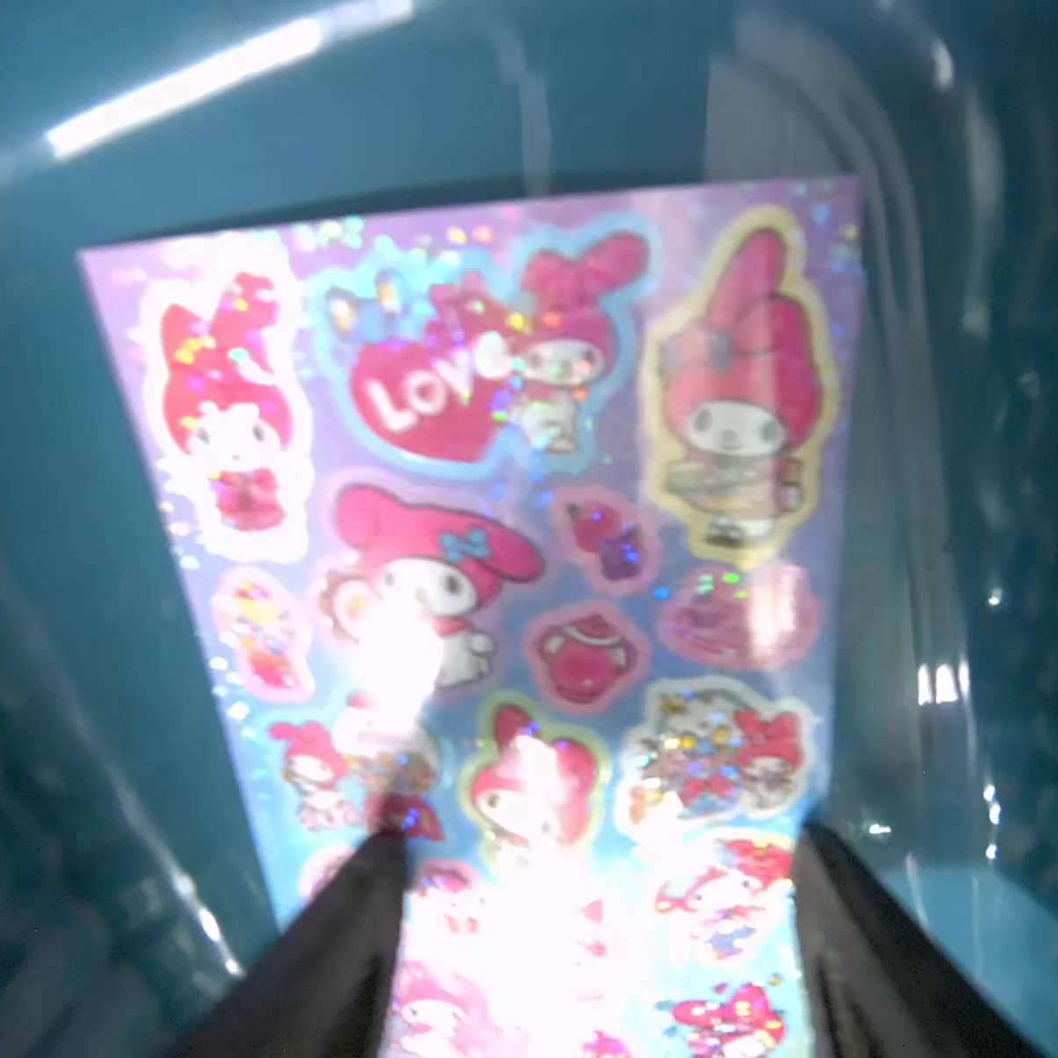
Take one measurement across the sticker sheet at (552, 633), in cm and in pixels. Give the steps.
True span ≈ 8.6 cm
Endpoints: (206, 657), (834, 614)
Apparent span = √((834 - 206)² + (657 - 614)²) = 629 px
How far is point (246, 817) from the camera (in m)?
0.091
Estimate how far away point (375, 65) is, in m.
0.060
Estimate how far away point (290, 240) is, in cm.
6.3
